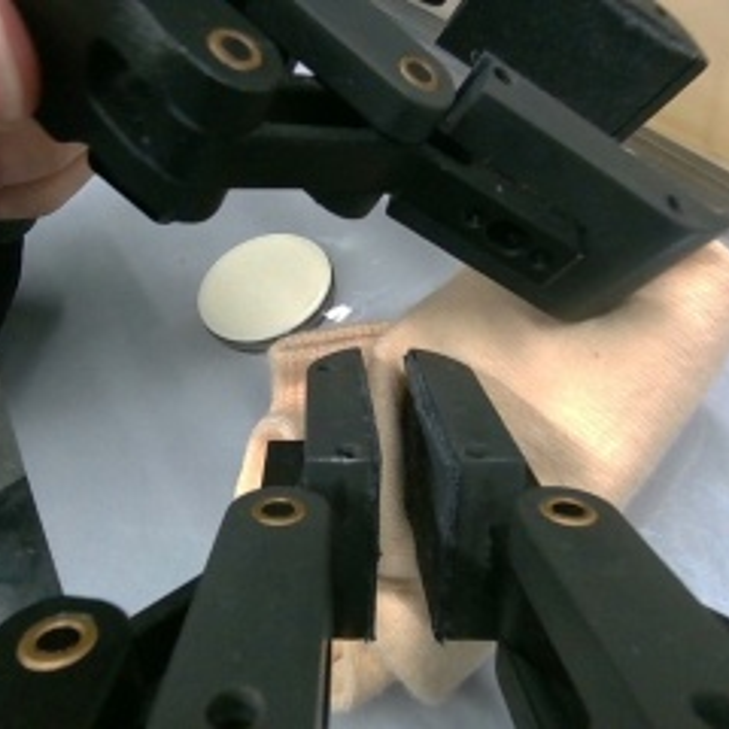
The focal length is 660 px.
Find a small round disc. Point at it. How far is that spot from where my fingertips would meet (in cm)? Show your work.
Where the fingertips would meet: at (381, 403), depth ≈ 11.2 cm
Small round disc: at (265, 290), depth ≈ 16.6 cm
Ahead = object depth - fingertip depth = 16.6 - 11.2 = 5.4 cm
Right of the fingertips ≈ -2.5 cm
Down from the fingertips ≈ -2.5 cm
Straight-line distance = sqrt(ahead^2 + right^2 + down^2) = sqrt(5.4^2 + (-2.5)^2 + (-2.5)^2) = 6.5 cm
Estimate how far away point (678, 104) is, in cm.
15.7
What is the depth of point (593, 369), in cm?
8.2
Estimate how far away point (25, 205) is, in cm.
12.4
